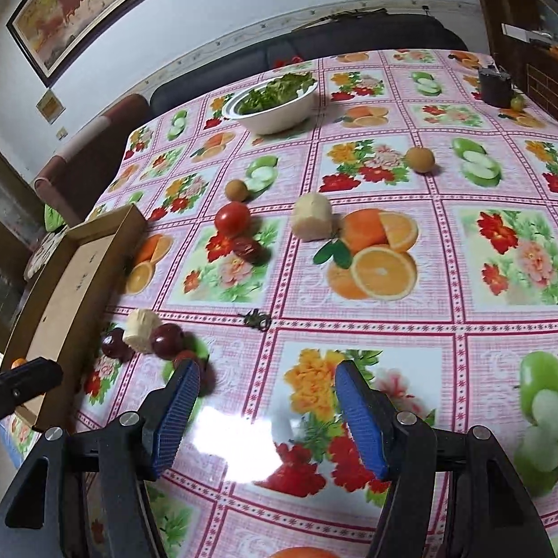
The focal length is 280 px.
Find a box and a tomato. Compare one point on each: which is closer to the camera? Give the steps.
Box: at (59, 321), depth ≈ 30.5 cm
Tomato: at (231, 220), depth ≈ 24.0 cm
Depths: 24.0 < 30.5
Closer: tomato
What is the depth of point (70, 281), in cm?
35.4
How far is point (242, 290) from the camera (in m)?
0.218
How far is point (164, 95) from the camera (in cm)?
129.0
